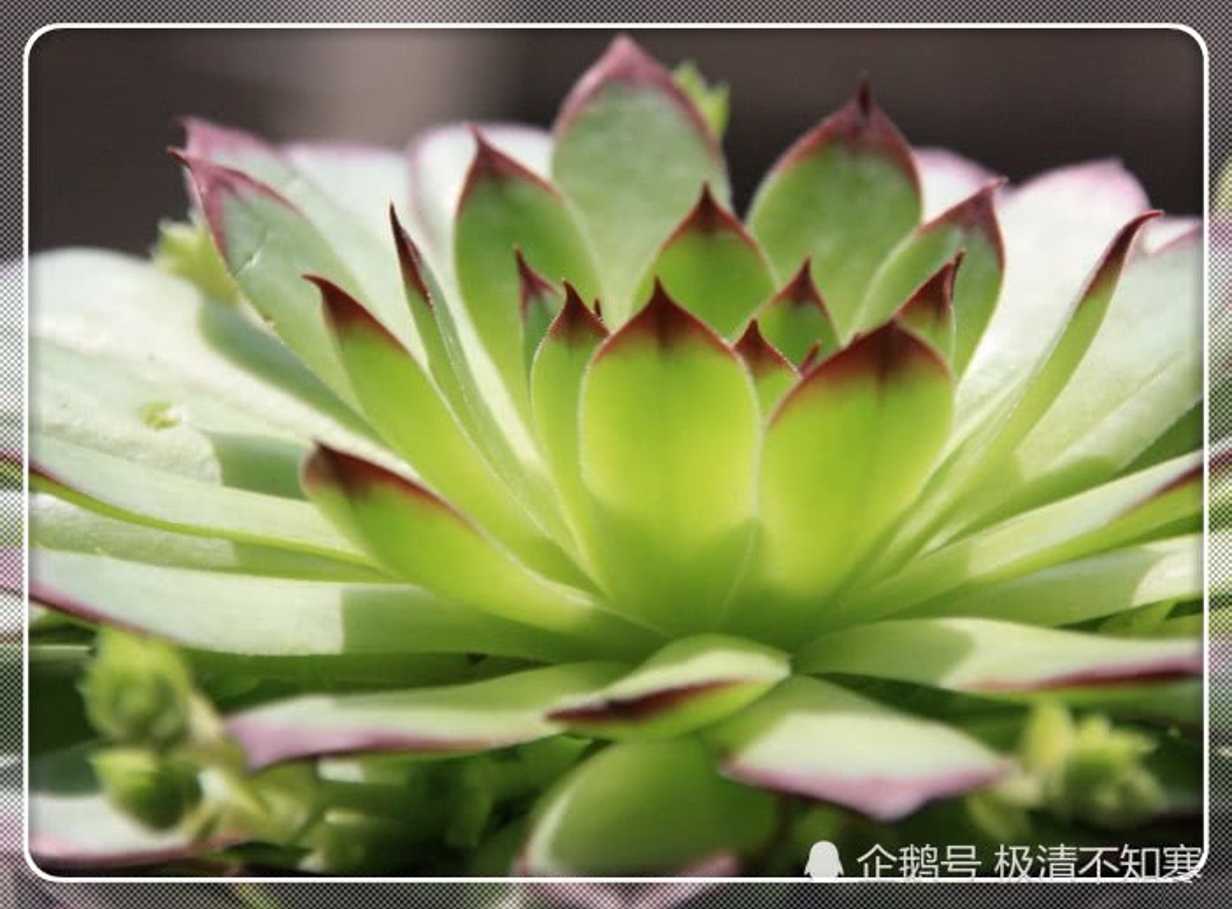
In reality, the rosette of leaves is 0.095 m wide.
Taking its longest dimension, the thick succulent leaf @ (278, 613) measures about 0.044 m.
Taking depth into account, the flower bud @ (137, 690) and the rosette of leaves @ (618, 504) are 0.043 m apart.
